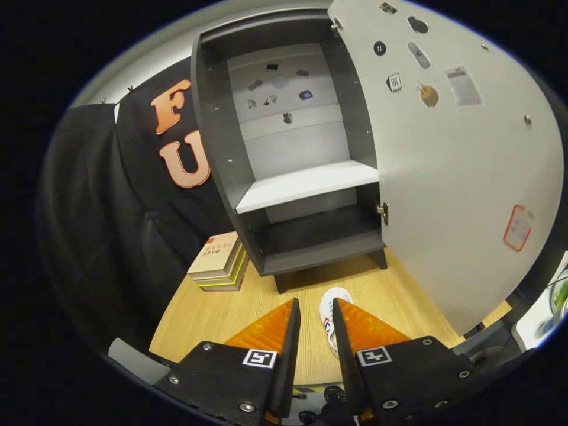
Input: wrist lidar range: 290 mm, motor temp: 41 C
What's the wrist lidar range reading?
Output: 290 mm
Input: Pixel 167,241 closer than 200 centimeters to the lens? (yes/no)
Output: Yes
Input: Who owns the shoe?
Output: Can't tell from the photo.
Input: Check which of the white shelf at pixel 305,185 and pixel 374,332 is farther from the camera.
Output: white shelf at pixel 305,185
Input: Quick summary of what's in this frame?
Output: A fisheye view from a two-fingered gripper facing an open dark cabinet with a white door, with a white shoe and a stack of books on the wooden surface and orange letters on a black curtain.
